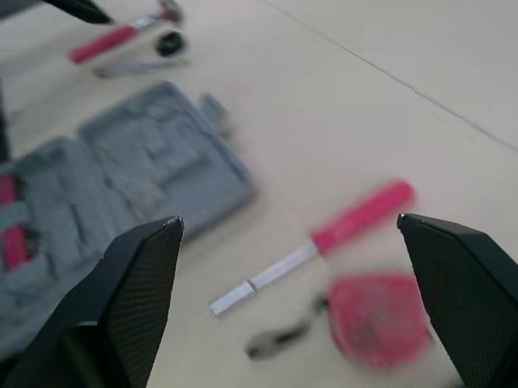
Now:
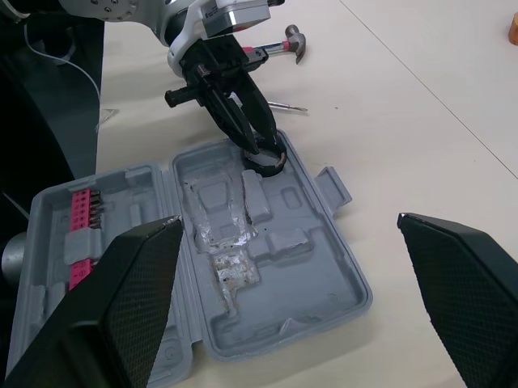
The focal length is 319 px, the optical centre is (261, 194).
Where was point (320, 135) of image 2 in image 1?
[205, 79]
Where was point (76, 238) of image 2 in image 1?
[4, 212]
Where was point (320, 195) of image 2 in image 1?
[206, 120]
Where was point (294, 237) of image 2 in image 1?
[190, 156]
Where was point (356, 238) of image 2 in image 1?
[243, 144]
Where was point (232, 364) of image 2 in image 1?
hidden
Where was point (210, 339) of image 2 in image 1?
hidden
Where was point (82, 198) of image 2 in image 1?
[4, 185]
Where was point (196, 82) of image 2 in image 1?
moved
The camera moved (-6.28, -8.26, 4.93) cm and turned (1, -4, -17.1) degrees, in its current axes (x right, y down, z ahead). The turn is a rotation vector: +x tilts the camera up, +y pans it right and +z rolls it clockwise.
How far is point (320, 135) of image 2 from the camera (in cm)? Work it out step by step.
Match in image 1: (205, 79)
Lens distortion: small
Without the rotation = (205, 79) rotated by (-1, 4, 17.1) degrees = (263, 78)
Disparity in x = 263 - 320 = -57 px
Pixels from centre = 263 - 261 = 2 px
Depth = (focal length * move right - pixels from centre * move ahead) / disparity = (319 * (-6.28) - 2 * 4.93) / (-57) = (-2003.32 - 9.86) / (-57) = -2013.18 / (-57) = 35.3 cm
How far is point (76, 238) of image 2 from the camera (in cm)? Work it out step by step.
Match in image 1: (4, 212)
Lens distortion: small
Without the rotation = (4, 212) rotated by (-1, 4, 17.1) degrees = (44, 147)
Disparity in y = 147 - 238 = -91 px
Pixels from centre = 147 - 194 = -47 px
Depth = (focal length * move down - pixels from centre * move ahead) / disparity = (319 * (-8.26) - (-47) * 4.93) / (-91) = (-2634.94 - (-231.71)) / (-91) = -2403.23 / (-91) = 26.4 cm
